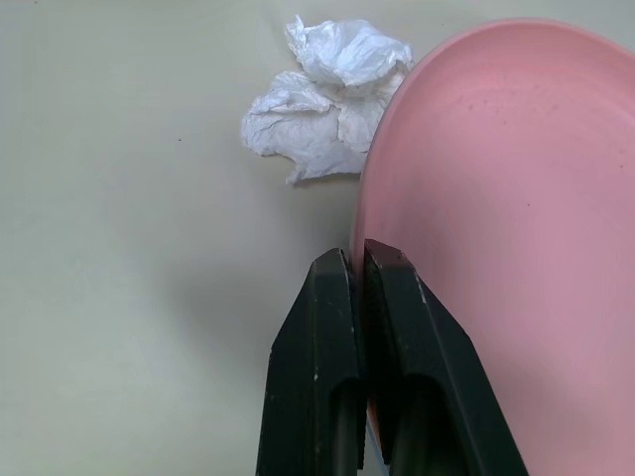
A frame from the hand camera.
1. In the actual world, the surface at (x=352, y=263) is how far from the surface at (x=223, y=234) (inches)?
2.7 in
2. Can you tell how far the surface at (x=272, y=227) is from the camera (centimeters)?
14.8 cm
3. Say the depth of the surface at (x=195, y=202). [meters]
0.143 m
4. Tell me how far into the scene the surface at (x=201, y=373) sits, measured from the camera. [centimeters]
12.3 cm
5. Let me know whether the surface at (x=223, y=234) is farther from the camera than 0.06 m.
yes
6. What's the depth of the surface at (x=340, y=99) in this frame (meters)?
0.163 m
